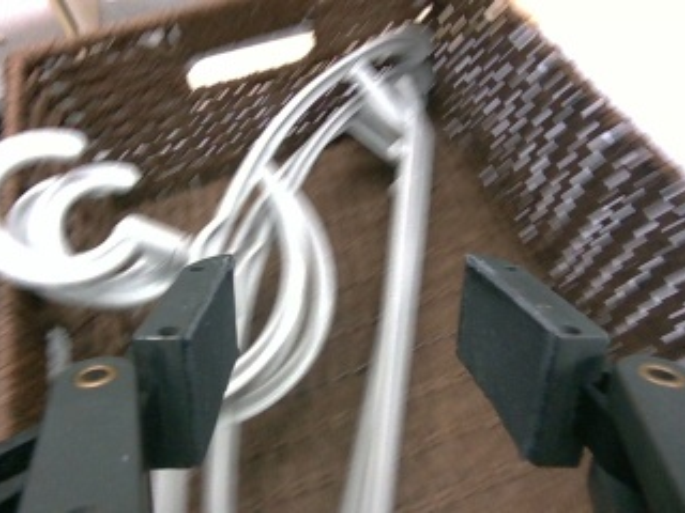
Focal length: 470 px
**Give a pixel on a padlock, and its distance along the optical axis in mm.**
Not in the image.

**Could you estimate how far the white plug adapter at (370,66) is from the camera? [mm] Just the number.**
Not in frame.

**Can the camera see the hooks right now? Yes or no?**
Yes.

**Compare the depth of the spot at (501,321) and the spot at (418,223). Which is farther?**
spot at (418,223)

